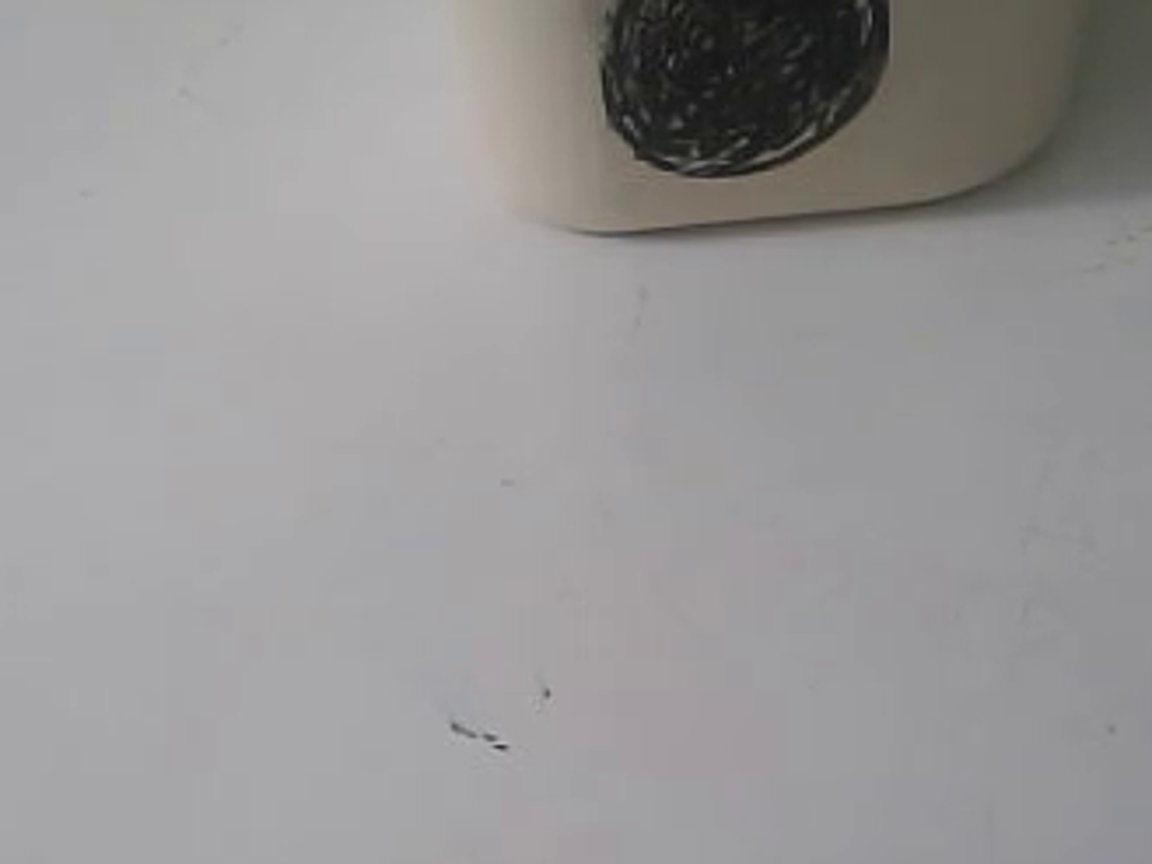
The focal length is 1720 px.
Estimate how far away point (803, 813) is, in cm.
29.6
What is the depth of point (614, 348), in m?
0.41
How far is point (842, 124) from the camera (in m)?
0.40
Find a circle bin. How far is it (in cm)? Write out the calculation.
Pixel: (747, 54)
Endpoints: (460, 54), (1073, 54)
Apparent size = 1073 - 460 = 613 px
True size: about 14.2 cm
Distance = focal length * true size / apparent size = 1720 * 14.2 / 613 = 39.8 cm
